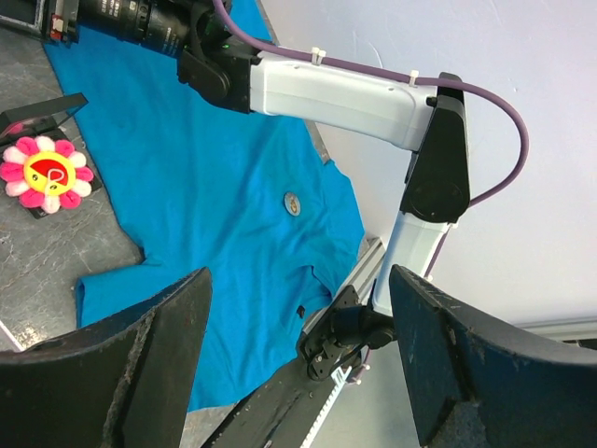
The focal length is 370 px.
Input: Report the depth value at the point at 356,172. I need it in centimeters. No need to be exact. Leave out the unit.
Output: 84
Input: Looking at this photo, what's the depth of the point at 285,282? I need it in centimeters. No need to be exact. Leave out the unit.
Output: 57
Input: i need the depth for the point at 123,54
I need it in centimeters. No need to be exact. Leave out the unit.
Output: 46
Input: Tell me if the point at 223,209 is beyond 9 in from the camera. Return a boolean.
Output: true
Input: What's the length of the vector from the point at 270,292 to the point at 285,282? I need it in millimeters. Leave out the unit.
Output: 41
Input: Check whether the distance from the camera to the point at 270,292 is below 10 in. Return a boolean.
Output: false
